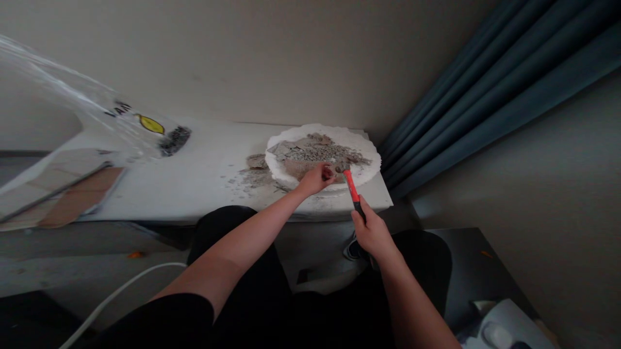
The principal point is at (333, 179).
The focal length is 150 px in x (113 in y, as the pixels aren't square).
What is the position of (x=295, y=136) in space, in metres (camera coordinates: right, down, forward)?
(-0.152, -0.227, 0.613)

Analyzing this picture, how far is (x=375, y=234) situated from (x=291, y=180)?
0.320 meters

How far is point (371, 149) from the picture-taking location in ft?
2.087

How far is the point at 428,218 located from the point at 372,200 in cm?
58.5

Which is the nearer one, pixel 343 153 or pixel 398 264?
pixel 398 264

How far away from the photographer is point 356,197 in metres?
0.357

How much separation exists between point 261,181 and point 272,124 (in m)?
0.410

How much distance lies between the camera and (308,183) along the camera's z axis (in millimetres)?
404

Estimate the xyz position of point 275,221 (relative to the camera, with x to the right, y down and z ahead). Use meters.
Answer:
(-0.128, 0.124, 0.335)

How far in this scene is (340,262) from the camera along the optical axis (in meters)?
0.797

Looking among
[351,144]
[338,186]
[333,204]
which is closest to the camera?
[338,186]

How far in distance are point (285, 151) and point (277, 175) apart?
0.432ft

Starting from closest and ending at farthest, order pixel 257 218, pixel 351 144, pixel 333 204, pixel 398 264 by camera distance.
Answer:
pixel 398 264, pixel 257 218, pixel 333 204, pixel 351 144

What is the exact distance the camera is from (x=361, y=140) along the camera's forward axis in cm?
66.6

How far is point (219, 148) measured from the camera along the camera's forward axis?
0.638 metres

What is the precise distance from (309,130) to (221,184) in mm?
437

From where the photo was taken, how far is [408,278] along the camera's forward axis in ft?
0.835

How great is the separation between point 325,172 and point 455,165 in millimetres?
655

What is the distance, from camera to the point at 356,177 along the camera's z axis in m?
0.531

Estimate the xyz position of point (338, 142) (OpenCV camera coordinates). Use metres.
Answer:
(0.022, -0.197, 0.626)

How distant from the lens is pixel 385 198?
1.993 feet

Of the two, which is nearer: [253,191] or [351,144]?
[253,191]

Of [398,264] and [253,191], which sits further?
[253,191]
